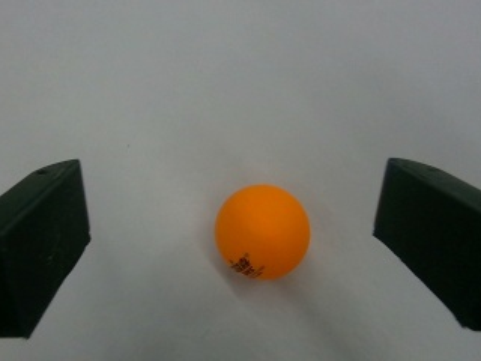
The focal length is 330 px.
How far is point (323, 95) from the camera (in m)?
0.178
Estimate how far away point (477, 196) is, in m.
0.071
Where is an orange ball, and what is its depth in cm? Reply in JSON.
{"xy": [263, 229], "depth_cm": 12.4}
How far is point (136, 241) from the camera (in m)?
0.162
